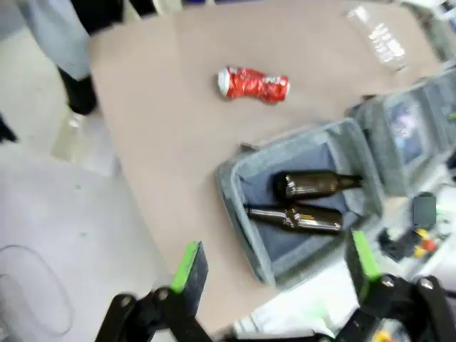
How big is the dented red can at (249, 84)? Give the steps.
True span ≈ 13.1 cm
Edges: (216, 80), (289, 89)
Span in pixels = sqrt((289 - 216)^2 + (89 - 80)^2) = 74 px
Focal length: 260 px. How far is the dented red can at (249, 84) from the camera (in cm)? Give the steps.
Depth = focal length * true span / span in pixels = 260 * 13.1 / 74 = 46.0 cm
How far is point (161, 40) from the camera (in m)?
0.442
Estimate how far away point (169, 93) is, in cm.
43.6
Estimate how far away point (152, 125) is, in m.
0.423
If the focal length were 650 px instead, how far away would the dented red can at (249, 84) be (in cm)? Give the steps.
Depth = focal length * true span / span in pixels = 650 * 13.1 / 74 = 115.1 cm
